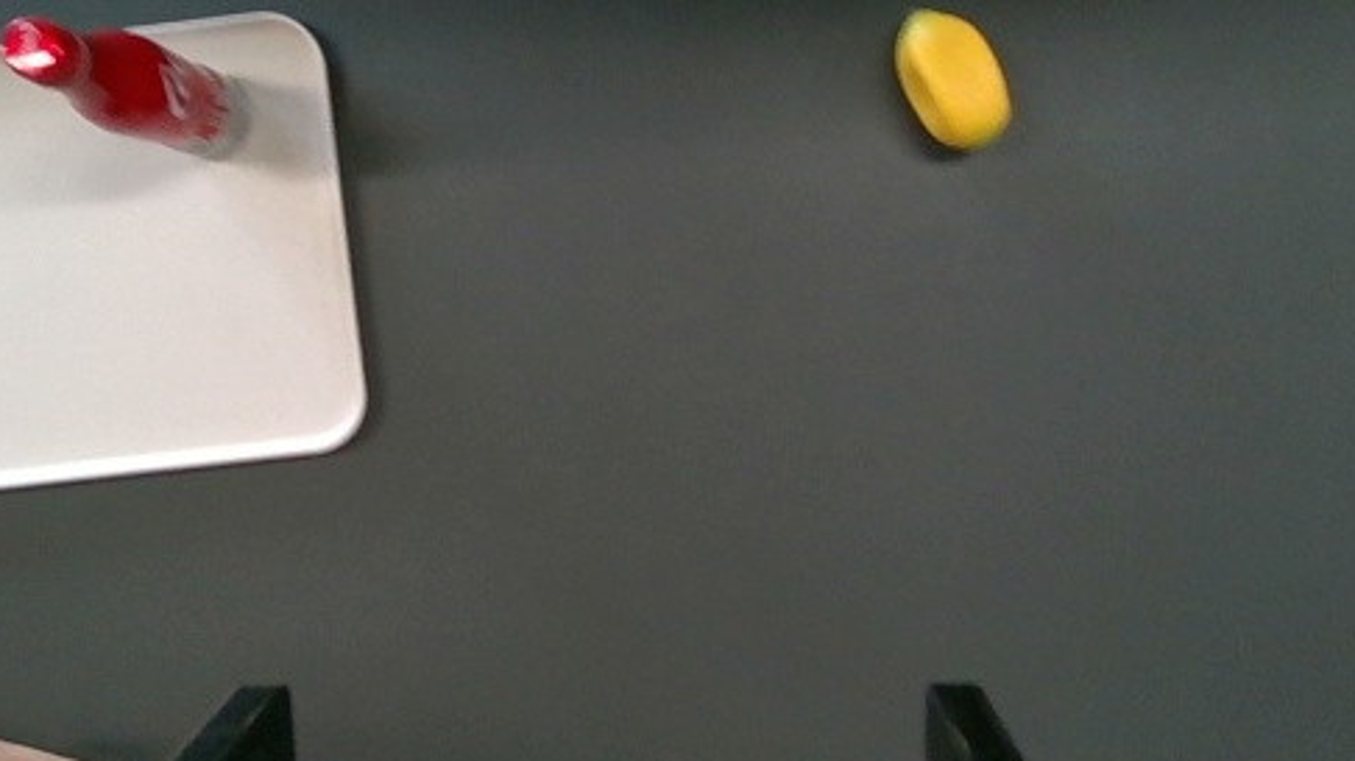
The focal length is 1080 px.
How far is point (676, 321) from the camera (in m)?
0.658
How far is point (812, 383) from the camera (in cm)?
66.1
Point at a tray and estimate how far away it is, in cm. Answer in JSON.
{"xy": [18, 294], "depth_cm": 64.5}
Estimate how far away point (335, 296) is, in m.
0.650
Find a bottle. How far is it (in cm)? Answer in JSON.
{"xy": [115, 76], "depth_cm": 48.4}
